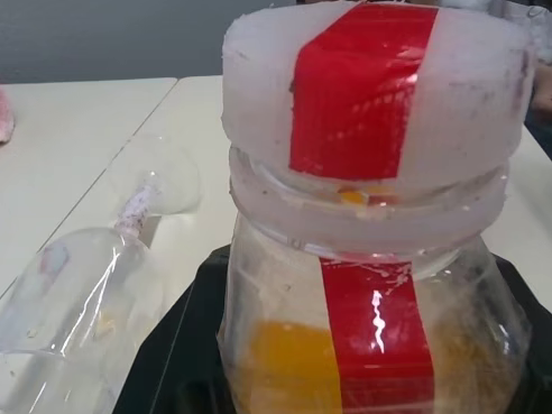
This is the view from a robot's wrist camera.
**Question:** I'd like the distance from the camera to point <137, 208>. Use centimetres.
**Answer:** Maybe 28.4 cm.

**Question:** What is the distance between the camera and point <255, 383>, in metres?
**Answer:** Close to 0.060 m.

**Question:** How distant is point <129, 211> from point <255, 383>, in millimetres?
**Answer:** ~239 mm

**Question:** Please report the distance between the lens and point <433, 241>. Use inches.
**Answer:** 2.3 in from the camera.

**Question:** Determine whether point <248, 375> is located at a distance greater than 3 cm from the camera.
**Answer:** Yes.

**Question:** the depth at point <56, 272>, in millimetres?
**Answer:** 214 mm, roughly.

